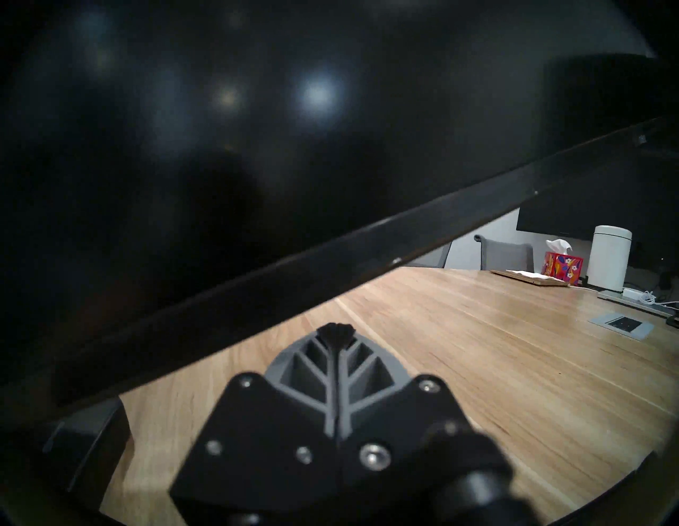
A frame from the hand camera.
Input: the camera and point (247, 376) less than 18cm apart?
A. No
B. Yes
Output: B
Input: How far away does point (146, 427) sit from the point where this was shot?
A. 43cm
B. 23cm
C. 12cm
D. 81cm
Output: C
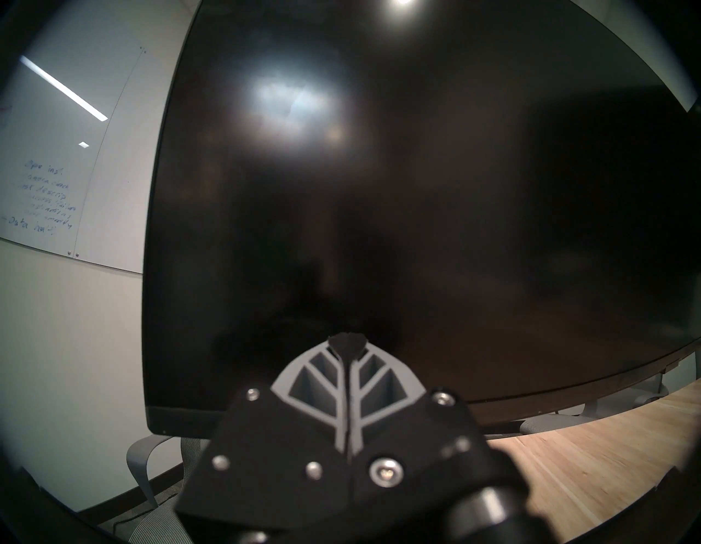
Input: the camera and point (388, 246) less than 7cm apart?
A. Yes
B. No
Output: B
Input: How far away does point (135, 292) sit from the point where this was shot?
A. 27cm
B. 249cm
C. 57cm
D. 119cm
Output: D
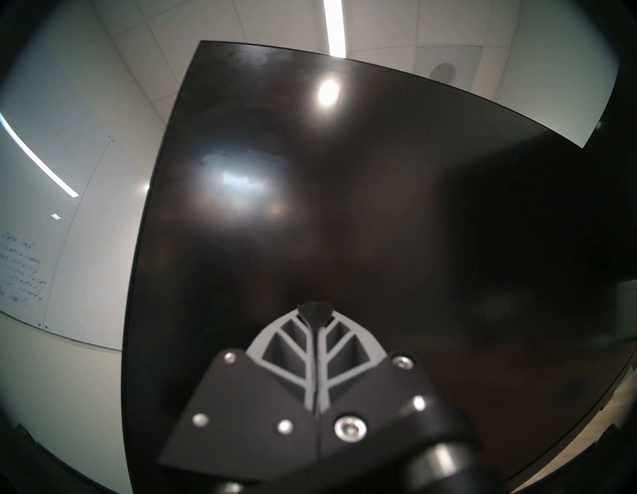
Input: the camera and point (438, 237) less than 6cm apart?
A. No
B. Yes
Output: A
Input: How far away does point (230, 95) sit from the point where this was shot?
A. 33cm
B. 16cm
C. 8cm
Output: B
